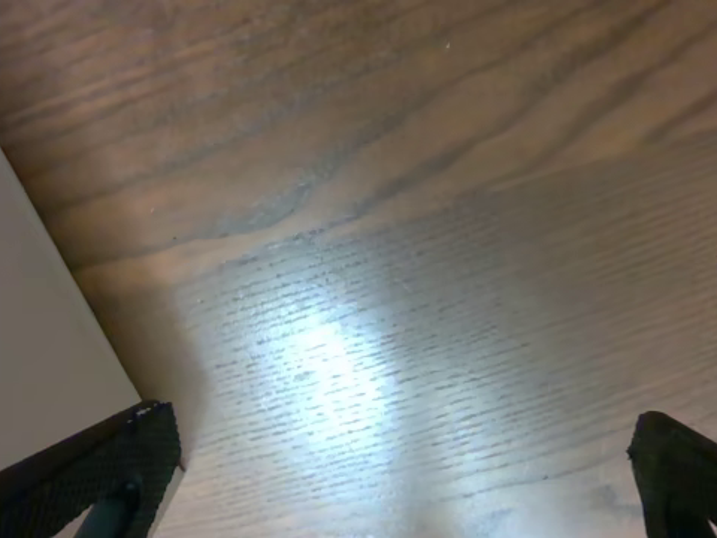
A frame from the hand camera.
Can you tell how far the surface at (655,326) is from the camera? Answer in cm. 22.0 cm
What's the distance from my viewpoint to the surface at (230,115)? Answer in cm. 20.0 cm
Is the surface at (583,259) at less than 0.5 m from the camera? Yes
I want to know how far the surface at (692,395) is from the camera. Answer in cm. 23.2 cm
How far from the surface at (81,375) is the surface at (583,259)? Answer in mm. 227 mm
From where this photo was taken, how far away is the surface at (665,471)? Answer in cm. 7.9 cm
